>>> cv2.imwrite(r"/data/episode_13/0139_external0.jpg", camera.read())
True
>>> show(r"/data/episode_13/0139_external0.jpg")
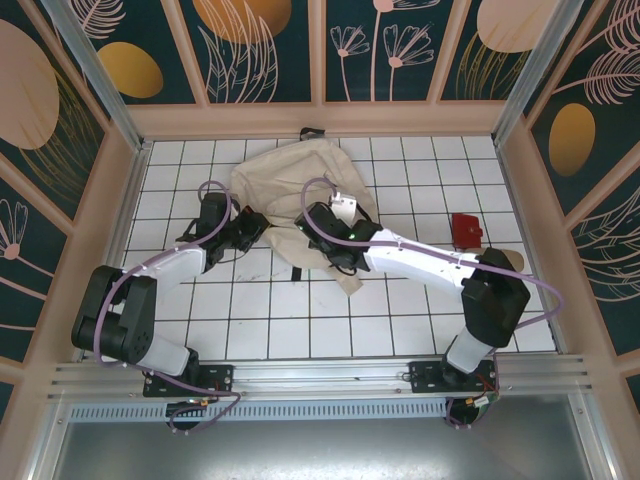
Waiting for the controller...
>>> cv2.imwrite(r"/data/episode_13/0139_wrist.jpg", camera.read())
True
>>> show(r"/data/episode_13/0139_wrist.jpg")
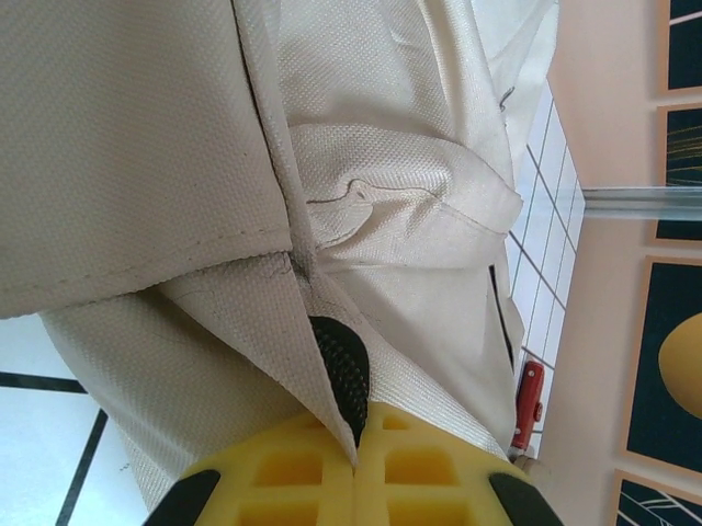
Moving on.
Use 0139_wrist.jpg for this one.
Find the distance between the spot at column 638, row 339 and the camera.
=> approx. 69.8 centimetres
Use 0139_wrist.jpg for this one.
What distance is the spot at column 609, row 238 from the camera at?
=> approx. 76.8 centimetres
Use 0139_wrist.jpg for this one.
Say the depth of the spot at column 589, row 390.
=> approx. 70.9 centimetres
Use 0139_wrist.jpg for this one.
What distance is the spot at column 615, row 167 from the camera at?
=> approx. 69.3 centimetres
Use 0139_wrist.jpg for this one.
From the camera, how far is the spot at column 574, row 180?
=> approx. 67.0 centimetres
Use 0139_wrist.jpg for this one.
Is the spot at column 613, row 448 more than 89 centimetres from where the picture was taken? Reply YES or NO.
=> NO
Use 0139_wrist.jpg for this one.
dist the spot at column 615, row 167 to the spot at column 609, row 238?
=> approx. 13.8 centimetres
